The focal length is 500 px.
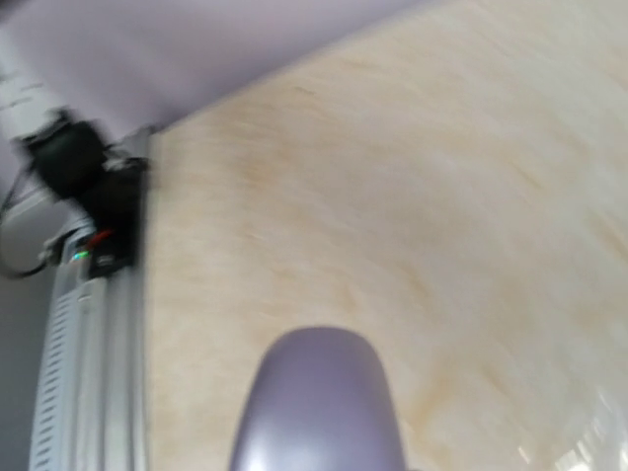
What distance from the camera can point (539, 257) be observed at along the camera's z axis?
339mm

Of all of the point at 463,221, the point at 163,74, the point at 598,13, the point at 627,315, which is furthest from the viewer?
the point at 163,74

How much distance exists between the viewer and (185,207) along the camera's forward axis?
0.558 metres

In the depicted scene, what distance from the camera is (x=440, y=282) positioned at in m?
0.359

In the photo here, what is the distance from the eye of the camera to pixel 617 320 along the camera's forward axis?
28.5cm

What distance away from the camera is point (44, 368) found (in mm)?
465

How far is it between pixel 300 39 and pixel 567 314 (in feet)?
1.910

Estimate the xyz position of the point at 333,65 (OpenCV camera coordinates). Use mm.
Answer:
(26, -229, 658)

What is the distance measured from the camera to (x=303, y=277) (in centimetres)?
41.6

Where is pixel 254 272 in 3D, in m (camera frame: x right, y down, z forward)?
(-0.053, 0.032, 0.444)

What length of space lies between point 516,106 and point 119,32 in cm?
53.9

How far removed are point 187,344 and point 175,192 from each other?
0.235 metres

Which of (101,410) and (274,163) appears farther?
(274,163)

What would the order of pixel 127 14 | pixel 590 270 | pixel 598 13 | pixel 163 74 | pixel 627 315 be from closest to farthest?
pixel 627 315 < pixel 590 270 < pixel 598 13 < pixel 127 14 < pixel 163 74

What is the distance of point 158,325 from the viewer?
445 mm

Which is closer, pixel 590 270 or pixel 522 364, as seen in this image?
pixel 522 364

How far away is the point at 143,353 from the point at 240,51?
0.482 metres

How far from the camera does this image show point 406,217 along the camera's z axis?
0.416 meters

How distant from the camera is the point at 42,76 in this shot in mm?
676

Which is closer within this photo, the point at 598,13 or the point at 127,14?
the point at 598,13

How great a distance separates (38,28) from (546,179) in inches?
26.54

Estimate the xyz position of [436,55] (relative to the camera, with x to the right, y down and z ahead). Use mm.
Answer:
(148, -216, 579)

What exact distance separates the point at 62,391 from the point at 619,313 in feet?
1.524
